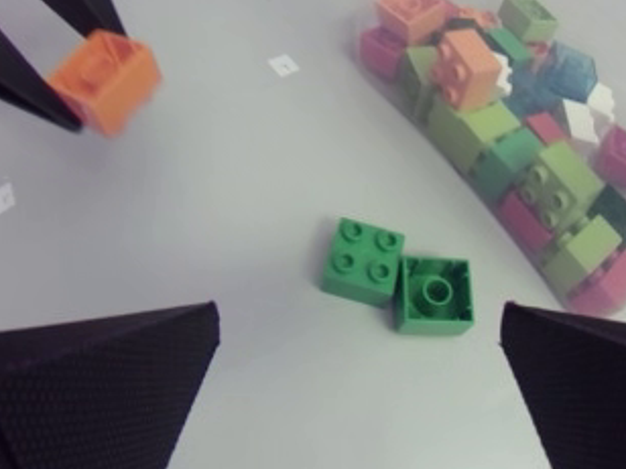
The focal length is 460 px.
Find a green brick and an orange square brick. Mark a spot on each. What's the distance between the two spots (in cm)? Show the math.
Green brick: at (358, 277), depth ≈ 20.2 cm
Orange square brick: at (106, 80), depth ≈ 14.3 cm
Difference across the image ≈ 11.8 cm
Depth difference = 20.2 − 14.3 = 5.9 cm
Straight-line distance = √(difference across the image² + depth difference²) = √(11.8² + 5.9²) = 13.2 cm
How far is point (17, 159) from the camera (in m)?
0.224
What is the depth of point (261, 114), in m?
0.268
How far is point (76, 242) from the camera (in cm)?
20.5
